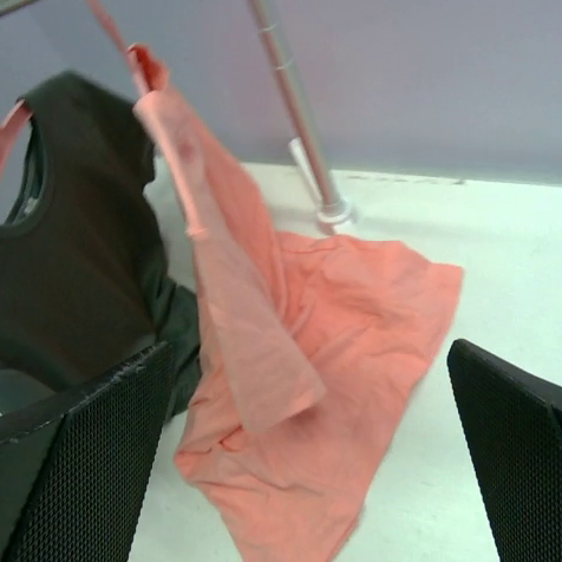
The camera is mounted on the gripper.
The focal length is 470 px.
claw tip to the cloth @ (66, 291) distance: 39.3 cm
